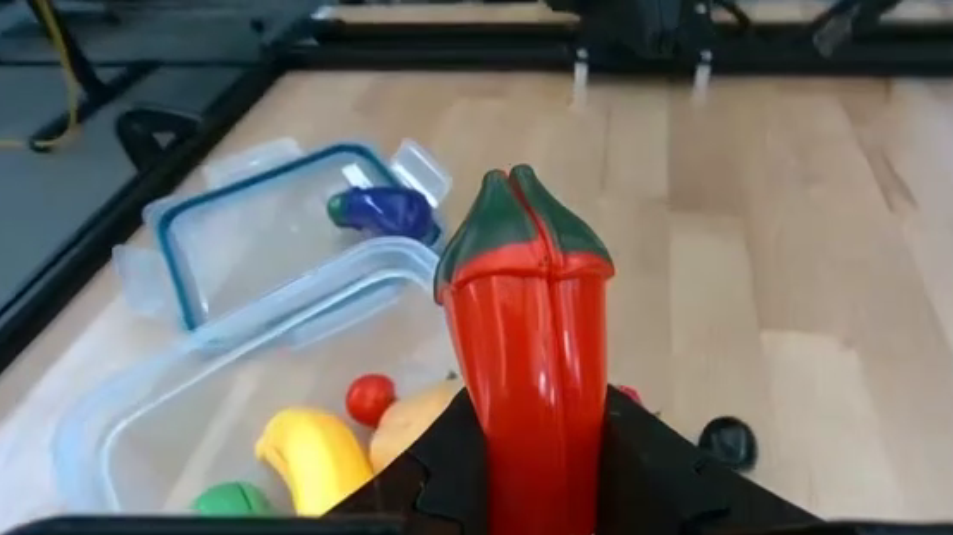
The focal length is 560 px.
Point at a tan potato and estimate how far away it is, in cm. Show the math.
Position in the image: (411, 413)
Edges: (370, 453), (451, 379)
Apparent span = sqrt((451 - 370)**2 + (453 - 379)**2) = 110 px
Physical span ~ 5.0 cm
Depth = focal length * physical span / apparent span = 560 * 5.0 / 110 = 25.5 cm
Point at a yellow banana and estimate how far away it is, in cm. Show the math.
Position in the image: (308, 448)
Edges: (282, 476), (349, 428)
Apparent span = sqrt((349 - 282)**2 + (476 - 428)**2) = 82 px
Physical span ~ 3.4 cm
Depth = focal length * physical span / apparent span = 560 * 3.4 / 82 = 23.2 cm
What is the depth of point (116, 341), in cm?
33.2
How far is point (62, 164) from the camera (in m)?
2.036
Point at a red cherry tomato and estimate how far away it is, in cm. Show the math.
Position in the image: (370, 396)
Edges: (354, 417), (384, 375)
Apparent span = sqrt((384 - 354)**2 + (417 - 375)**2) = 52 px
Physical span ~ 2.5 cm
Depth = focal length * physical span / apparent span = 560 * 2.5 / 52 = 26.9 cm
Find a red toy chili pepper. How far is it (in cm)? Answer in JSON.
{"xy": [527, 265], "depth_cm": 8.4}
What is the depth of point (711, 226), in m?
0.365
